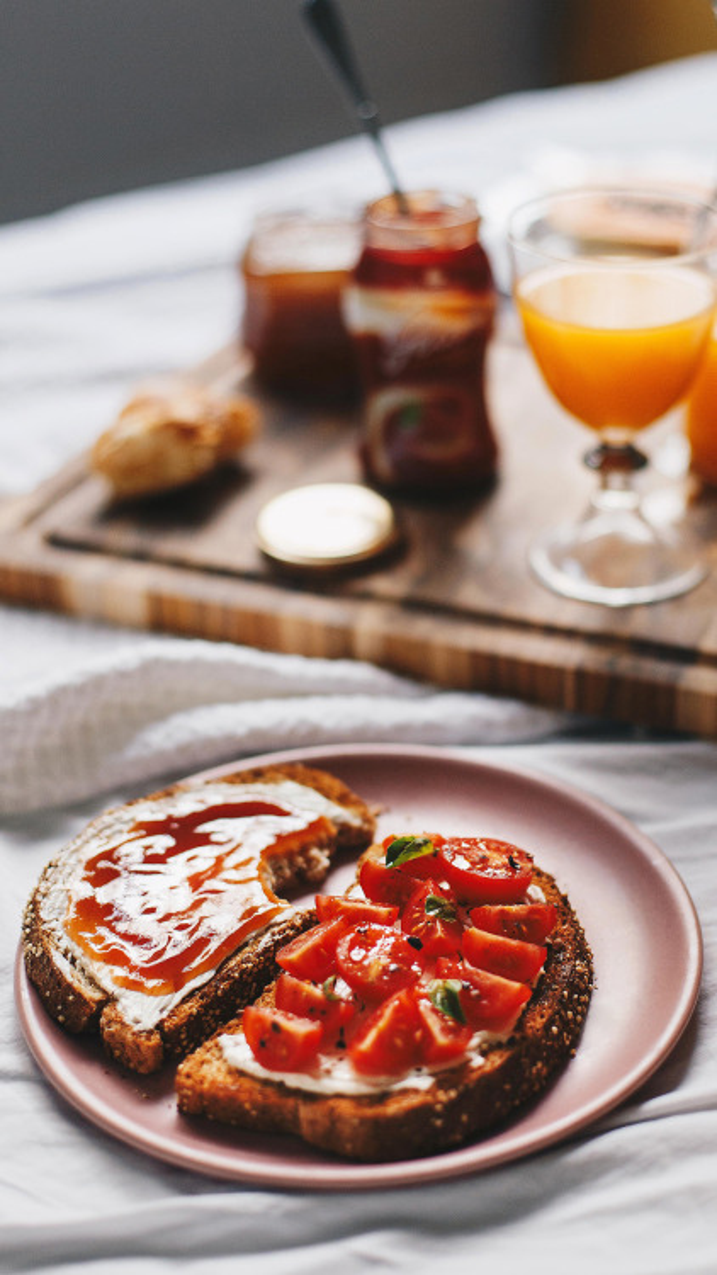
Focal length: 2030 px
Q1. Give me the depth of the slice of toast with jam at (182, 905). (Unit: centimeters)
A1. 68.2cm

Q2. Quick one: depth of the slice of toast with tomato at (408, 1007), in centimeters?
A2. 62.5cm

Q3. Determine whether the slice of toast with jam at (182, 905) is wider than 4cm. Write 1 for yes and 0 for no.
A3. 1

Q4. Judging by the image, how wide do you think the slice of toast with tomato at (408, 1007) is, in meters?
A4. 0.085m

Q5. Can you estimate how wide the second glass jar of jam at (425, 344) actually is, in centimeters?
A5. 6.0cm

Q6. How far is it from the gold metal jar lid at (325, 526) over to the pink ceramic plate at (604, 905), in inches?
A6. 11.5in

